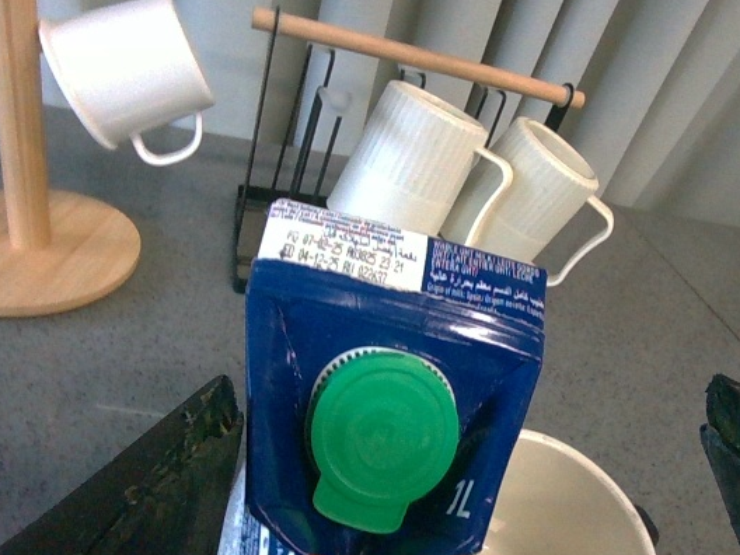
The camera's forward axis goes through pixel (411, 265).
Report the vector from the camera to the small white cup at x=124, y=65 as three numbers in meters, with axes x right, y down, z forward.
(-0.149, -0.104, 0.287)

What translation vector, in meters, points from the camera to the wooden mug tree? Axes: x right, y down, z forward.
(-0.231, -0.009, 0.350)

